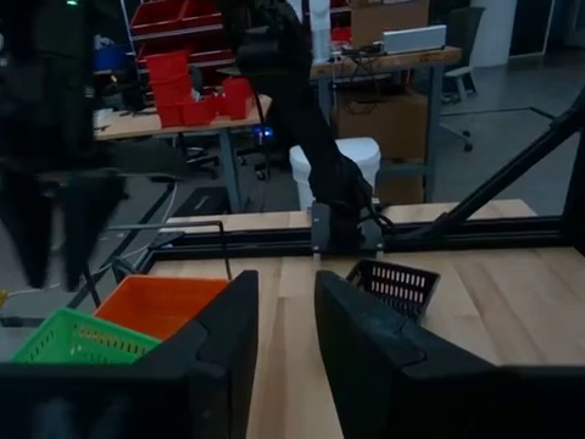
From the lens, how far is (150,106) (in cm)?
283.7

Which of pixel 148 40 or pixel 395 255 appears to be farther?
pixel 148 40

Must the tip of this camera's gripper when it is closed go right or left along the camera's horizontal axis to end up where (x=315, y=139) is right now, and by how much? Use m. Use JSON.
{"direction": "right", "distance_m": 0.031}

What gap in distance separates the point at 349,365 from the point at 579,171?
71.4 centimetres

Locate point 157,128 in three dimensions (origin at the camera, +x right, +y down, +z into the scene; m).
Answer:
(-0.762, -0.513, 2.172)

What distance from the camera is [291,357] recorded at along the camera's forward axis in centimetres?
50.4

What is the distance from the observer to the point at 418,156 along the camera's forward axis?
243.1cm

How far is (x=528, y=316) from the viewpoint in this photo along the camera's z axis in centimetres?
54.6

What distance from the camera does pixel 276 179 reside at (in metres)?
3.453

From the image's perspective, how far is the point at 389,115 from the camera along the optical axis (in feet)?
7.683

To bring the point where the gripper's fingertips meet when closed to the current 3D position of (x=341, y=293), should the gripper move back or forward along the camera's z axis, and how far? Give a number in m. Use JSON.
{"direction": "back", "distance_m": 0.020}

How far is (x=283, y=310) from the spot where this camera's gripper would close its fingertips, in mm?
493

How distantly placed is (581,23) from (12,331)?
722.4cm

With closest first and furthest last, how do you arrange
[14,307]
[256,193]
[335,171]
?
[335,171]
[14,307]
[256,193]

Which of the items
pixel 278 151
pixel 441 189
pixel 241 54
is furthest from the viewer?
pixel 278 151

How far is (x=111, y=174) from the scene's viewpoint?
0.827 feet

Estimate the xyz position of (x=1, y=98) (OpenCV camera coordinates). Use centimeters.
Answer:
(-16.9, -7.1, 21.4)

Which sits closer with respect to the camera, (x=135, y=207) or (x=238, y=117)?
(x=238, y=117)

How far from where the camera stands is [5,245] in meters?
2.794

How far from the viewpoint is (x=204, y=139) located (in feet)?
13.863

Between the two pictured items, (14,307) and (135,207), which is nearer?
(14,307)

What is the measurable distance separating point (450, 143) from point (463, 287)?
3.505 m

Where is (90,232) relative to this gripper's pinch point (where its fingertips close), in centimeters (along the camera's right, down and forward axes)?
(-13.8, -1.1, 14.8)

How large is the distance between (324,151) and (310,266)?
0.675ft

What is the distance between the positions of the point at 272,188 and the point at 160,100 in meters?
1.344

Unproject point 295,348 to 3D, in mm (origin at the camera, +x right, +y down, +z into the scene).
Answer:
(3, 169, 518)

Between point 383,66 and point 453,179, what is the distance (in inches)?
49.49
